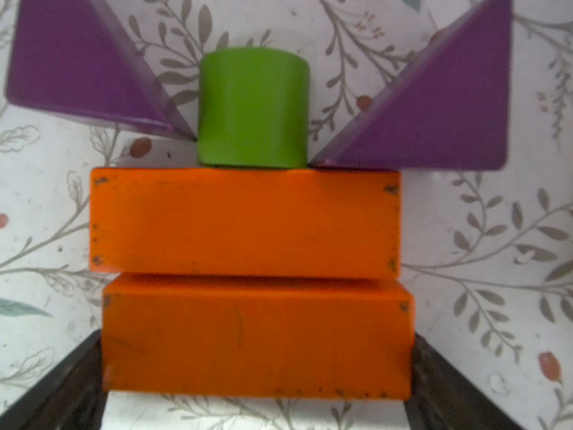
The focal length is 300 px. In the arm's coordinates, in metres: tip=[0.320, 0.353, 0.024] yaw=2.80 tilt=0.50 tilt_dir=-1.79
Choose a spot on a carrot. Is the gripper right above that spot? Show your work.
Carrot: at (253, 195)
Spot straight below the gripper: (257, 349)
Gap right in the picture: about -0.001 m
Gap up in the picture: about 0.046 m
Picture right, in the arm's axes = (cos(yaw), sin(yaw)) = (cos(2.80), sin(2.80)) = (-0.942, 0.335)
Picture up, in the arm's axes = (-sin(yaw), cos(yaw)) = (-0.335, -0.942)
Move = gap right * picture right + gap up * picture up = -0.001 * (-0.942, 0.335) + 0.046 * (-0.335, -0.942) = (-0.014, -0.044) m
Goal = tip + move = (0.320, 0.353) + (-0.014, -0.044) = (0.306, 0.309) m
Length of the move = sqrt((-0.014)^2 + (-0.044)^2) = 0.046 m
Lined up (within 0.02 m)? 0.046 >= 0.02, so no
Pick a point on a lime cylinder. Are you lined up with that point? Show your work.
Lime cylinder: at (253, 108)
Spot straight below the gripper: (257, 349)
Gap right in the picture: about -0.001 m
Gap up in the picture: about 0.069 m
Picture right, in the arm's axes = (cos(yaw), sin(yaw)) = (cos(2.80), sin(2.80)) = (-0.942, 0.335)
Picture up, in the arm's axes = (-sin(yaw), cos(yaw)) = (-0.335, -0.942)
Move = gap right * picture right + gap up * picture up = -0.001 * (-0.942, 0.335) + 0.069 * (-0.335, -0.942) = (-0.022, -0.065) m
Goal = tip + move = (0.320, 0.353) + (-0.022, -0.065) = (0.298, 0.288) m
Length of the move = sqrt((-0.022)^2 + (-0.065)^2) = 0.069 m
Lined up (within 0.02 m)? 0.069 >= 0.02, so no
